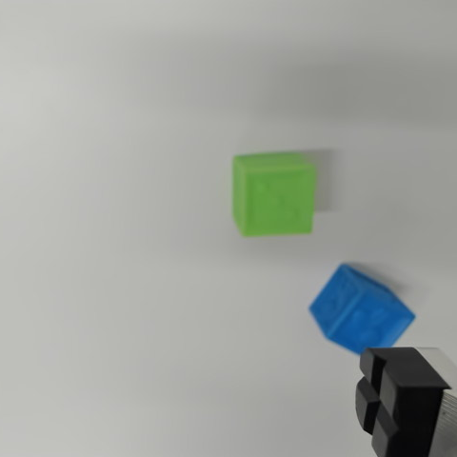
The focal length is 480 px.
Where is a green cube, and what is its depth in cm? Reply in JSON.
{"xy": [274, 194], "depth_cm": 37.0}
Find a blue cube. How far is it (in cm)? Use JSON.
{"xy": [361, 309], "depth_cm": 40.5}
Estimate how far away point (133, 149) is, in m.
0.41
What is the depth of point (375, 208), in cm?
42.8
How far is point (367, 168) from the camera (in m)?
0.42
